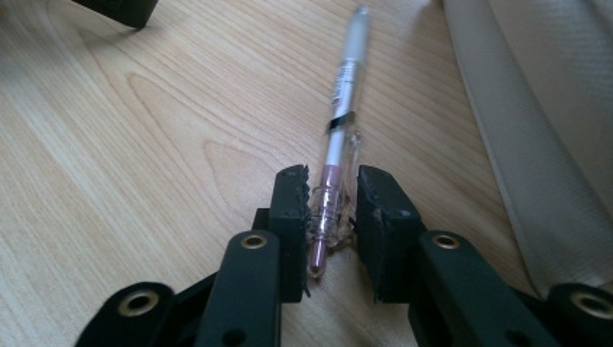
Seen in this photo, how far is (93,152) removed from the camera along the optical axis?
12.7 cm

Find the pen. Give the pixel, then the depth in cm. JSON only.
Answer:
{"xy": [337, 145], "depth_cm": 11.7}

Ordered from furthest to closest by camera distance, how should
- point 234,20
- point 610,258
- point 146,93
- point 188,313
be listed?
point 234,20, point 146,93, point 610,258, point 188,313

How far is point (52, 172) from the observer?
122 millimetres

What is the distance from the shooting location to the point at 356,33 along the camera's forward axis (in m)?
0.162

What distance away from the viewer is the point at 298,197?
0.266 feet

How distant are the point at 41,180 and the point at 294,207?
0.108 meters

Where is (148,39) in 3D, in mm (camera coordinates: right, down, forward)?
(-83, -71, 165)

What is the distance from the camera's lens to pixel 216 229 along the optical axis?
111 mm

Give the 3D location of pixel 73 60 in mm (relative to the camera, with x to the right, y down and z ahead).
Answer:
(-116, -57, 156)

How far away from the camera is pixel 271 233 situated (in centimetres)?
7.2

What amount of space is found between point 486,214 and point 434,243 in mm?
63

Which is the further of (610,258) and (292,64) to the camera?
(292,64)

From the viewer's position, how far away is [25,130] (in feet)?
0.433

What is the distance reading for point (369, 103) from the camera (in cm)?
14.4

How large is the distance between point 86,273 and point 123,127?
0.062 m

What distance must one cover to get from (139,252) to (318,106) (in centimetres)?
9.2

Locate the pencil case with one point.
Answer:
[534, 158]

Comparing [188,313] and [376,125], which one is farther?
[376,125]
